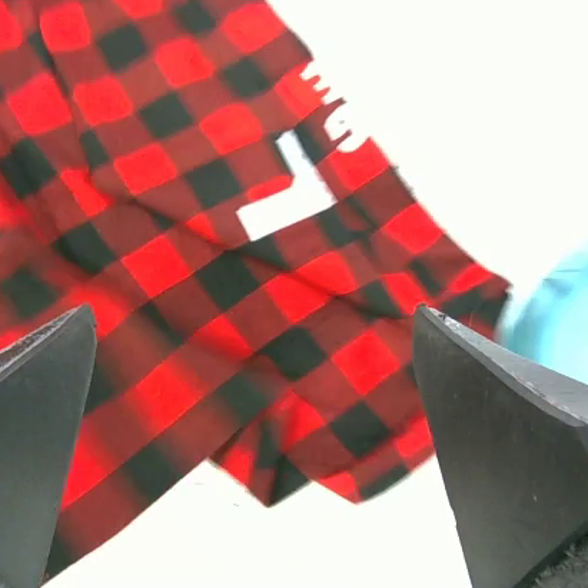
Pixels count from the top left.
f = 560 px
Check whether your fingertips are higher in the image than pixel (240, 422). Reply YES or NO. YES.
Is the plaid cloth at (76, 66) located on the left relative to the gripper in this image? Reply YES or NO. YES.
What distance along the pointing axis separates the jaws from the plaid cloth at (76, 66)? ~12.9 inches.
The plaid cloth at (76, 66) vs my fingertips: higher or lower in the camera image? Higher.
